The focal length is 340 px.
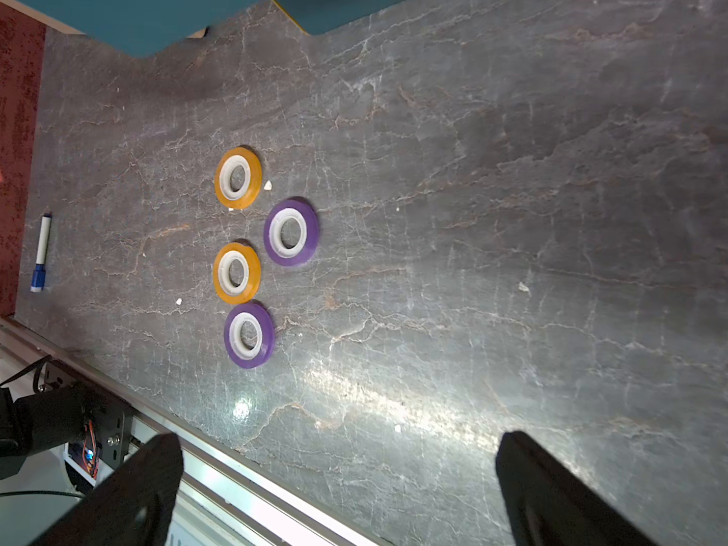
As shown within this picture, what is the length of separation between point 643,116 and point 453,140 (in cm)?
10.0

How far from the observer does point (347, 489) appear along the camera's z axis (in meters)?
0.271

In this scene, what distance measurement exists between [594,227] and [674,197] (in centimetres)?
3.6

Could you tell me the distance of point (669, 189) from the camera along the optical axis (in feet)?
0.641

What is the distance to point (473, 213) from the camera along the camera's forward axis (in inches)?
9.24

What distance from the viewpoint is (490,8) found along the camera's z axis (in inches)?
9.04

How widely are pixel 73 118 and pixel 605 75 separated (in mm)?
622

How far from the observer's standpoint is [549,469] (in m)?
0.082

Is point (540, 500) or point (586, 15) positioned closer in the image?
point (540, 500)

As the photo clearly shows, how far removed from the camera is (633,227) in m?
0.201

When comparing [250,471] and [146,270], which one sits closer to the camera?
[250,471]

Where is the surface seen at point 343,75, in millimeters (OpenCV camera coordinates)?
(-18, -151, 274)

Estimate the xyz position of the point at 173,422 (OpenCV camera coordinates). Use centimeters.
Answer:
(-20.5, 14.9, 35.4)

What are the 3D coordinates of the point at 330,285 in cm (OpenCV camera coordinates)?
(-2.8, 0.9, 27.8)

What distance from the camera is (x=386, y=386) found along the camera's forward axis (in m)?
0.259

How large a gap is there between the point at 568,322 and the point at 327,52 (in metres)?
0.259

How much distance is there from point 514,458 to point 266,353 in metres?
0.239

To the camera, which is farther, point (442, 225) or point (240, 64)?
point (240, 64)

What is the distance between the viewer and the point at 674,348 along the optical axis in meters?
0.195

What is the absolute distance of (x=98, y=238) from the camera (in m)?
0.421

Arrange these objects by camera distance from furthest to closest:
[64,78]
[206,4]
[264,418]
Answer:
[64,78] → [264,418] → [206,4]

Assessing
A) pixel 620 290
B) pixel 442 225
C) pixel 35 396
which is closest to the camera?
pixel 620 290

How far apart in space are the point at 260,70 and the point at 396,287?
9.12 inches
